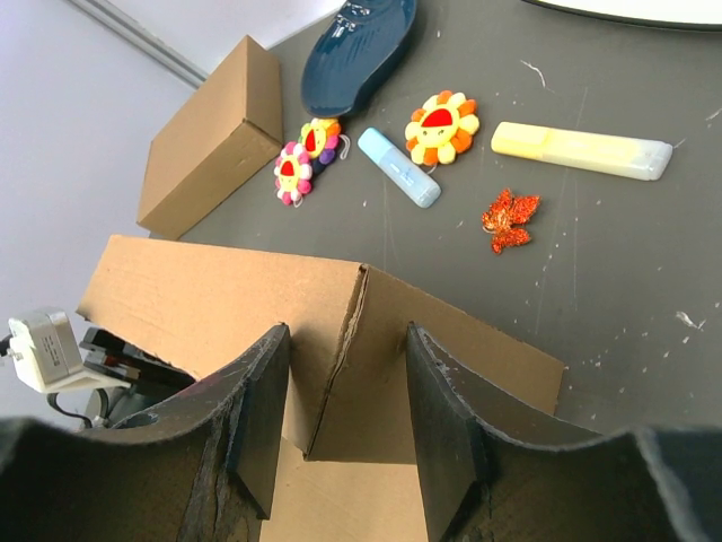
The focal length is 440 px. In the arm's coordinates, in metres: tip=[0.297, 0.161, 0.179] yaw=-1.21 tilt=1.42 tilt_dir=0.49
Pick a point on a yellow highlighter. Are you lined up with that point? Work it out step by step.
Yellow highlighter: at (627, 157)
Where the gripper would land if it went straight down: (349, 334)
Offset right in the image ≈ 0.089 m
Offset up in the image ≈ 0.133 m
Image right, in the arm's axes = (cos(yaw), sin(yaw)) = (cos(-1.21), sin(-1.21)) = (0.353, -0.936)
Image up, in the arm's axes = (-sin(yaw), cos(yaw)) = (0.936, 0.353)
Move = offset right · image right + offset up · image up = 0.089 · (0.353, -0.936) + 0.133 · (0.936, 0.353) = (0.156, -0.036) m
Target = tip + move = (0.297, 0.161) + (0.156, -0.036) = (0.453, 0.125) m
Length of the move = √(0.156² + (-0.036)²) = 0.160 m
Lined up (within 0.02 m)? 0.160 ≥ 0.02, so no
